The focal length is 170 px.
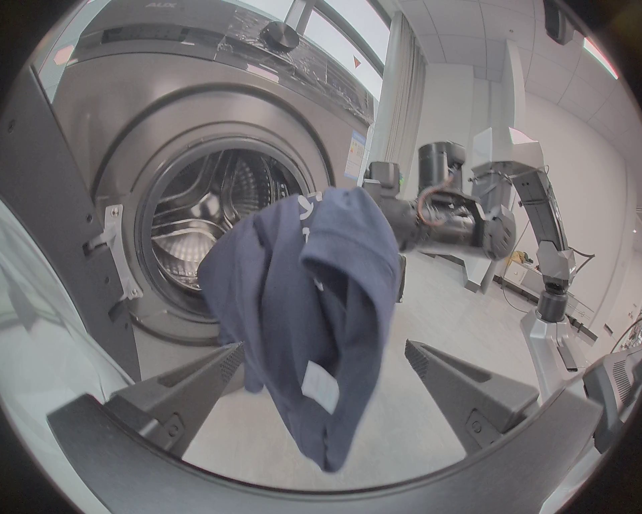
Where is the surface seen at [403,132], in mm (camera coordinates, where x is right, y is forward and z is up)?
(927, 1570, 1394)

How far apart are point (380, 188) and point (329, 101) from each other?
23.9 cm

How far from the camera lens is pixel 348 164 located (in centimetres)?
37.6

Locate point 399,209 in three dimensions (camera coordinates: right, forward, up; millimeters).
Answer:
(81, 165, 48)

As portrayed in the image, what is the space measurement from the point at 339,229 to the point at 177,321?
1.012 ft

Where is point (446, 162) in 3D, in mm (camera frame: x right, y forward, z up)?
(135, 146, 101)

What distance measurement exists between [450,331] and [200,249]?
126.9 centimetres

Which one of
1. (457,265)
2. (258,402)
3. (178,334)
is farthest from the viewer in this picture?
(457,265)

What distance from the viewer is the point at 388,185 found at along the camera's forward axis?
17.6 cm

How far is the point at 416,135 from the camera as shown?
1909 mm

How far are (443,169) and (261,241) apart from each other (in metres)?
0.21

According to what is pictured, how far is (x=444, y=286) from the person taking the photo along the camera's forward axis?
4.564 feet

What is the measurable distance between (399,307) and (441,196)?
0.97 meters

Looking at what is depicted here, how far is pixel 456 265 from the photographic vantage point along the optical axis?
7.040 ft

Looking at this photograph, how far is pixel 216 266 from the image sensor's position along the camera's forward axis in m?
0.20

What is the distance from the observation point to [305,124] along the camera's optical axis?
260 mm

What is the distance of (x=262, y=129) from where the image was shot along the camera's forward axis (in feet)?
0.73

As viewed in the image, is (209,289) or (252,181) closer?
(209,289)

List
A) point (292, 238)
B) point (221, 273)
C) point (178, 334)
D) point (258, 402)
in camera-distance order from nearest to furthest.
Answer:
point (292, 238), point (221, 273), point (178, 334), point (258, 402)

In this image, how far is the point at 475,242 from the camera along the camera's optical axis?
0.16 metres

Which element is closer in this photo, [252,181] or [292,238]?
[292,238]

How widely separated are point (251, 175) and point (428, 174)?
0.53 metres

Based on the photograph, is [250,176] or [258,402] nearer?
[258,402]
